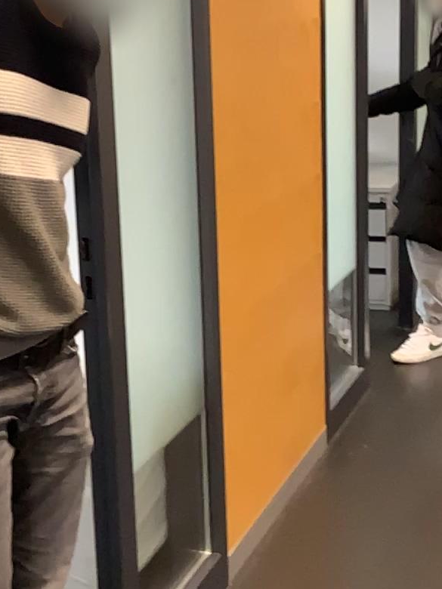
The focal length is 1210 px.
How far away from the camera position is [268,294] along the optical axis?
11.4 feet

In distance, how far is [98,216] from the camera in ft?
7.51

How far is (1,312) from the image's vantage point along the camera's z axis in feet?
6.01

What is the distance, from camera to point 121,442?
2502 mm

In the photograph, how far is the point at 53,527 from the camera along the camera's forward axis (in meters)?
2.03

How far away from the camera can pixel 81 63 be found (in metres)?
1.84

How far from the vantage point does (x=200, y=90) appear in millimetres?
2898

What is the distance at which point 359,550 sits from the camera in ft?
11.2

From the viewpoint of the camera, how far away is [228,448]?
3.30 metres
